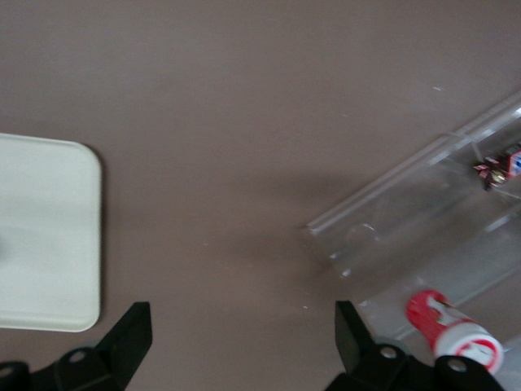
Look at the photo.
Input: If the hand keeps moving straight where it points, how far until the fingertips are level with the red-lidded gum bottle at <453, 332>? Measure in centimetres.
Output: around 13.0cm
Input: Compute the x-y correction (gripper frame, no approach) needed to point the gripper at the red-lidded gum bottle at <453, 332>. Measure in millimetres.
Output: 188mm right, 94mm down
